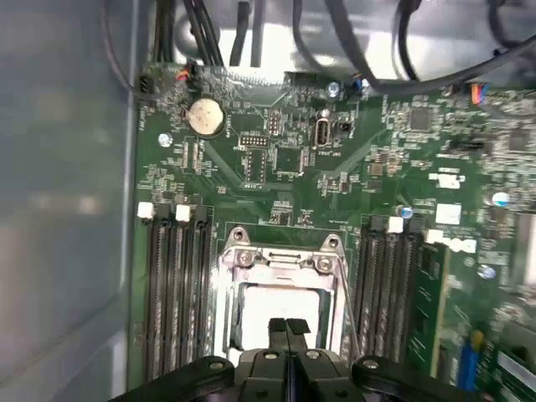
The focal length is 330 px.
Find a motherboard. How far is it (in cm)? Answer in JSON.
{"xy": [291, 188], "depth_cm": 19.6}
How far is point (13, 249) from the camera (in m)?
0.108
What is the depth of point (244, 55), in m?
0.206
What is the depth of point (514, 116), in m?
0.191
